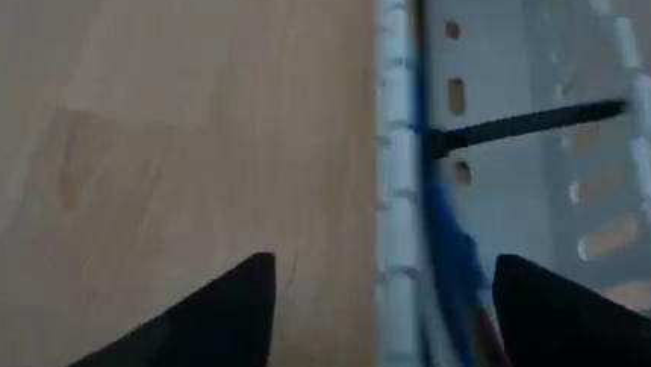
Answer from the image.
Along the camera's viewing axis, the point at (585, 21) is 157 mm out.
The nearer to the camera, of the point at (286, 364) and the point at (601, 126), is the point at (286, 364).
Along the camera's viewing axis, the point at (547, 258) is 138 mm out.
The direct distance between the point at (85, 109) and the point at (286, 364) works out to 97 mm.
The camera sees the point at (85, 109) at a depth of 152 mm.
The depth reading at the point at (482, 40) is 156 mm.
